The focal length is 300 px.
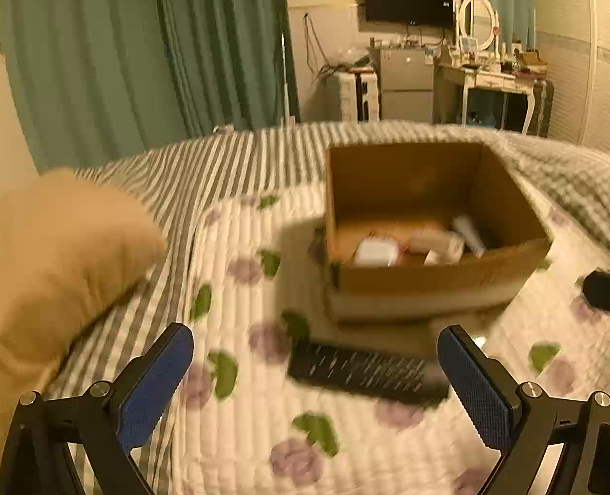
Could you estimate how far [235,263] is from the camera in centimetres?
35.3

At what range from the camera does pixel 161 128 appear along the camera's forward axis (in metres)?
1.661

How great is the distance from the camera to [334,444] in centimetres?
20.4

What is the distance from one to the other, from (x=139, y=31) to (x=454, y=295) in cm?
208.3

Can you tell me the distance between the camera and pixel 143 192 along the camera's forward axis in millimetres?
480

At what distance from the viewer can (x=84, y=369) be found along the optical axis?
19.3 cm

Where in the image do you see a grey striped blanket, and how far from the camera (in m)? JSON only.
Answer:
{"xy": [249, 158], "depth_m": 0.546}

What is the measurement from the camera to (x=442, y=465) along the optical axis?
0.178m

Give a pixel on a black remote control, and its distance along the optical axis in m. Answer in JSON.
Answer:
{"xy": [365, 373], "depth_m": 0.244}

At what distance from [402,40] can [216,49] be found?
4.518 ft

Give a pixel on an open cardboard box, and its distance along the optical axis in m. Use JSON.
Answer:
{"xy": [428, 283], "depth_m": 0.240}

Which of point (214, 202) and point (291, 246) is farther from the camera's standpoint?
point (214, 202)

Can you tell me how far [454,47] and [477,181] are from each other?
2160 mm

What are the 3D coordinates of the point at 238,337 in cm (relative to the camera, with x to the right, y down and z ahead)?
(-6.6, 8.9, 28.1)

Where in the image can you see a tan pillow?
(36,278)

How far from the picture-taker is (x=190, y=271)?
0.338m

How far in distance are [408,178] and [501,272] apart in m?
0.190

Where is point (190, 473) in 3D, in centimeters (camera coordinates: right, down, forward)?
(-9.6, 18.6, 17.8)

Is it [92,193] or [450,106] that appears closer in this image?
[92,193]

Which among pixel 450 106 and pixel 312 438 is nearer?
pixel 312 438

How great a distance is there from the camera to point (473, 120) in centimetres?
189.2
